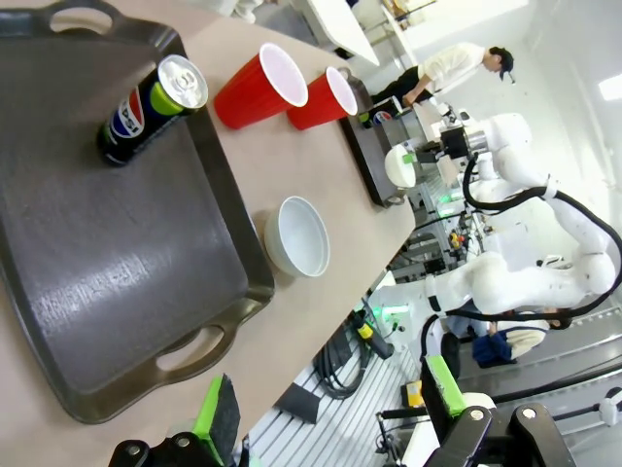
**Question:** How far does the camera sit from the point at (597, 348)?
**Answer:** 2697 mm

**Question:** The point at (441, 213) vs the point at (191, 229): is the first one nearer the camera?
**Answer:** no

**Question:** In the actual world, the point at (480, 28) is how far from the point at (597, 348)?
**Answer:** 3778 mm

